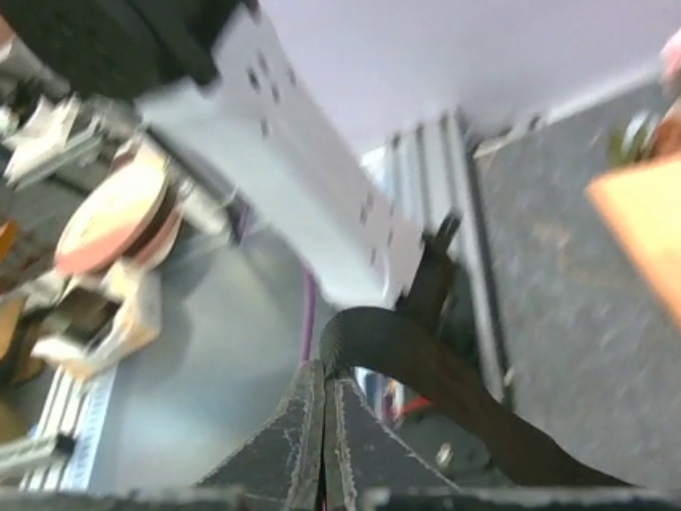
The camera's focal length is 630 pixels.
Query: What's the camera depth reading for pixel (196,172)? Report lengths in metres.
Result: 0.753 meters
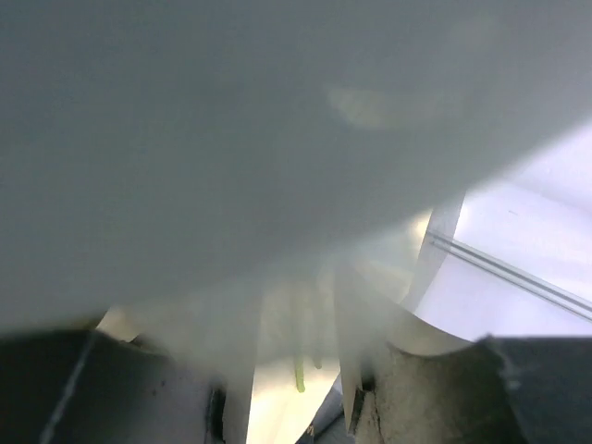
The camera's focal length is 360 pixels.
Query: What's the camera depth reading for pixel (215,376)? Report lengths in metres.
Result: 0.065 meters
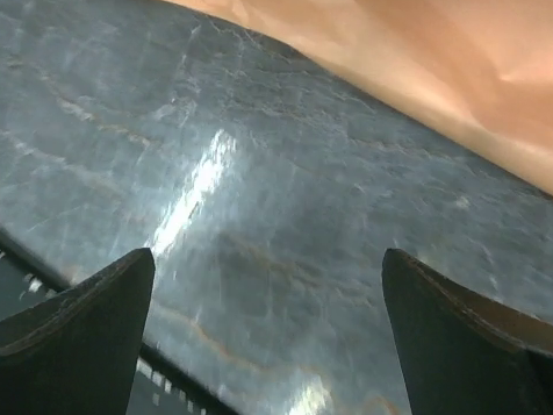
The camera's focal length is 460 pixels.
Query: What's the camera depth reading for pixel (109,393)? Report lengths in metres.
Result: 0.110 meters
